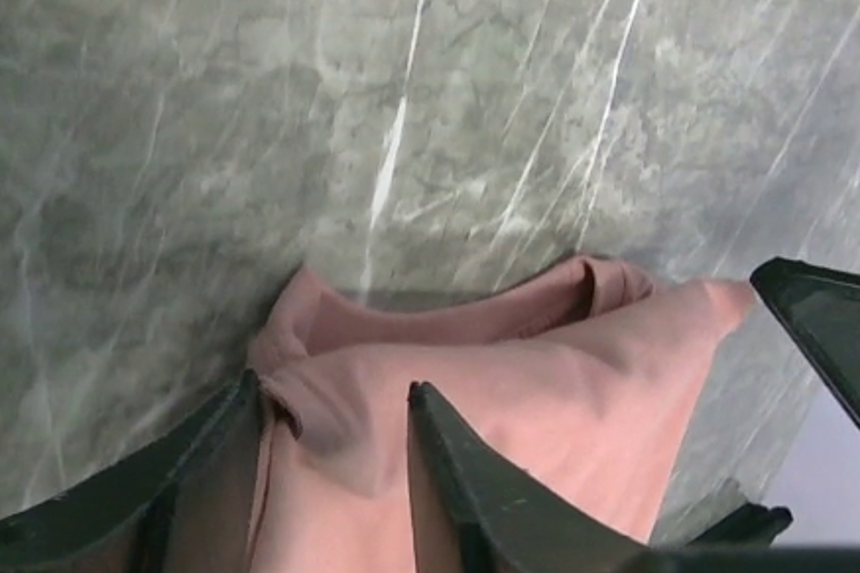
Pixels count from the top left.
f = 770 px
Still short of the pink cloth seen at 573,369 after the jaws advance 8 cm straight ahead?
No.
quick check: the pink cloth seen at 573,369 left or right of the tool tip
Right.
